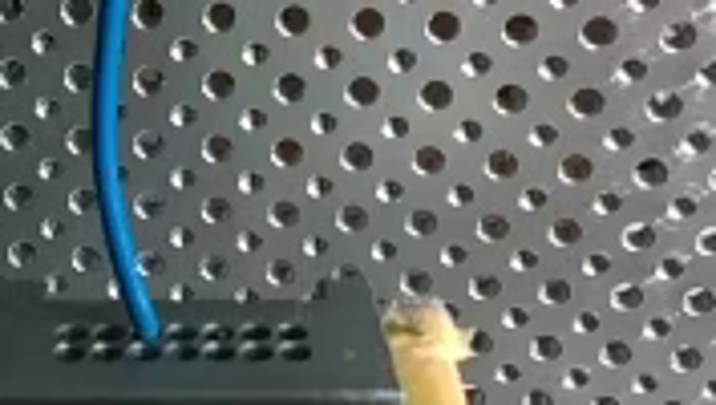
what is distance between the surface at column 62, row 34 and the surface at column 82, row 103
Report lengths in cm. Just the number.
2.1

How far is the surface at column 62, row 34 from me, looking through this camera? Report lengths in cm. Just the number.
33.0

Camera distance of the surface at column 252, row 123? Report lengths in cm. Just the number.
34.7

